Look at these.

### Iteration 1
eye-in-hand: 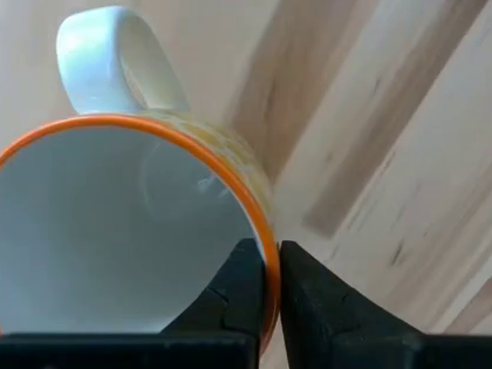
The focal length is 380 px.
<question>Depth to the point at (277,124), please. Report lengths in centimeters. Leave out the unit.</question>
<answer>21</answer>
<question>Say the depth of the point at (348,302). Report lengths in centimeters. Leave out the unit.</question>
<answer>7</answer>
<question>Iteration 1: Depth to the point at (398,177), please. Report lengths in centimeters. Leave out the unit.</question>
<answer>21</answer>
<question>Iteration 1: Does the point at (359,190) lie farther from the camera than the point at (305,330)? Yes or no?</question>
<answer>yes</answer>

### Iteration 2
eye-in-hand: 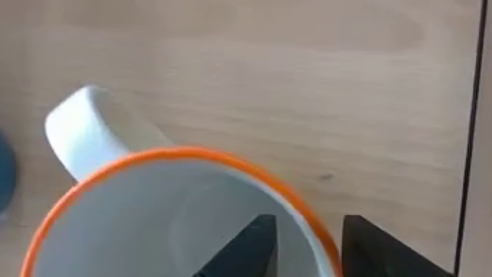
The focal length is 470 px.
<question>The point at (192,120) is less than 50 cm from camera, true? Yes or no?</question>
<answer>yes</answer>
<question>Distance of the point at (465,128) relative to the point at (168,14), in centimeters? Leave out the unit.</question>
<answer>15</answer>
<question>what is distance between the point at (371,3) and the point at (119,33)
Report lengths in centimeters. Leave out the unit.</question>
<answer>12</answer>
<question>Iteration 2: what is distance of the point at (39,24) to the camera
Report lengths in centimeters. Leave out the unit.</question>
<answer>23</answer>

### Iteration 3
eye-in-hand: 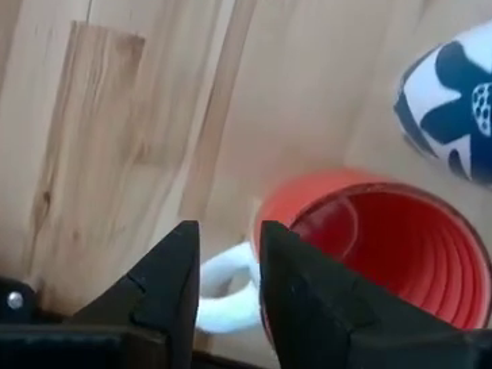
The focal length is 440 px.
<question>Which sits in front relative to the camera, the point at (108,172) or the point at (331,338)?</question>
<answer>point at (331,338)</answer>
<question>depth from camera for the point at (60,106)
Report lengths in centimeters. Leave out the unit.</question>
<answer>25</answer>

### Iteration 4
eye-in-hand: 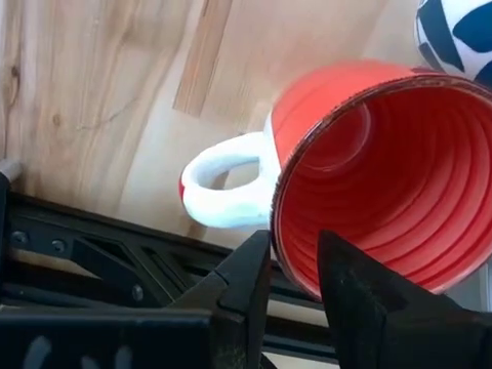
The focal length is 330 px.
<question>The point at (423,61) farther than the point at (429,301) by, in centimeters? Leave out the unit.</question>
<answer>12</answer>

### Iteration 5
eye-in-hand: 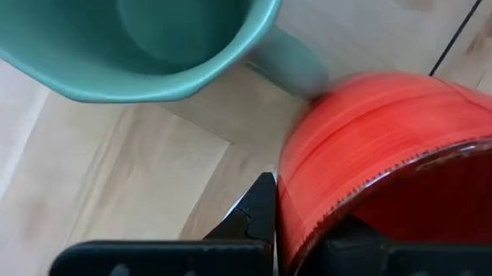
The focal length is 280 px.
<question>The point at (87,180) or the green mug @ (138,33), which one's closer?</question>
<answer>green mug @ (138,33)</answer>
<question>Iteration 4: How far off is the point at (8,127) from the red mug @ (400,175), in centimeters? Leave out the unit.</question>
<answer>21</answer>
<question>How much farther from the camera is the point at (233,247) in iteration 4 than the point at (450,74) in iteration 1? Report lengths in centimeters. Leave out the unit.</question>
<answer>5</answer>
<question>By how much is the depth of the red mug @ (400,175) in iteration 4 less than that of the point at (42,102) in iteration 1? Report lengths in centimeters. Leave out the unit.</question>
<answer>7</answer>
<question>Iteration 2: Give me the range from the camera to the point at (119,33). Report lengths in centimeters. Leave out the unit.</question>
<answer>23</answer>
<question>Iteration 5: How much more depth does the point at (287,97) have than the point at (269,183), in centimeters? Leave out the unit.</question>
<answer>12</answer>
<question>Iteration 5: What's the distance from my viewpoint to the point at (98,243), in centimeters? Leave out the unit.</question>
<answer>4</answer>
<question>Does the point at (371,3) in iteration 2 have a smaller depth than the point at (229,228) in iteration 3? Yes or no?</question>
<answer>yes</answer>
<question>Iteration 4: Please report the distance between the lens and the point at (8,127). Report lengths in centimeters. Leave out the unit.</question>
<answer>19</answer>
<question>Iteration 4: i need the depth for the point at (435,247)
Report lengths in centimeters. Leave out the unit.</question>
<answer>12</answer>
